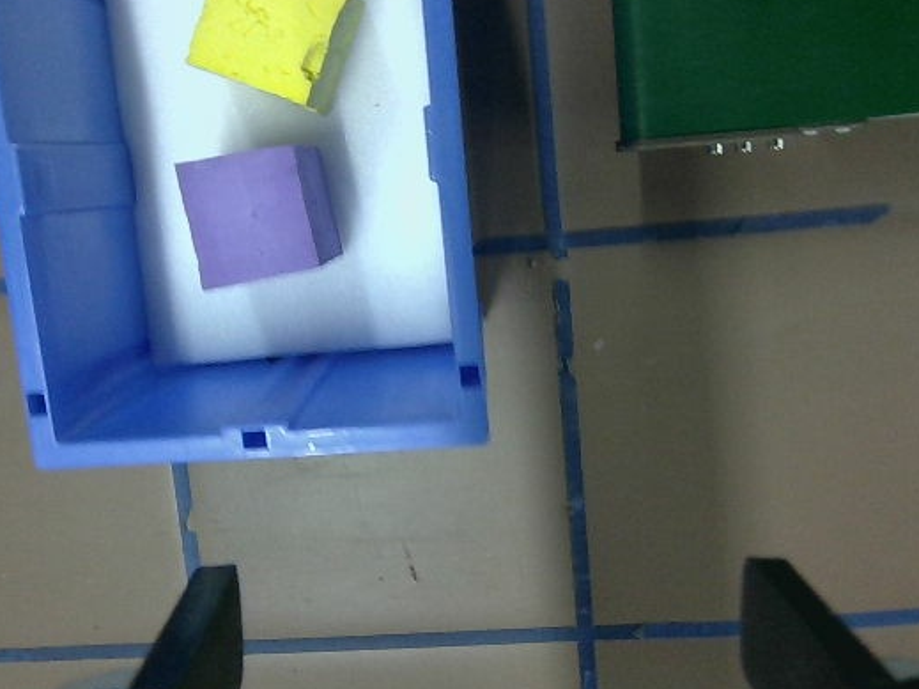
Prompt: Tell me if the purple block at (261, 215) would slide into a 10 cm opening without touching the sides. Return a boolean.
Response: True

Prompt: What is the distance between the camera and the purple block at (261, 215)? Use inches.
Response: Roughly 15.4 in.

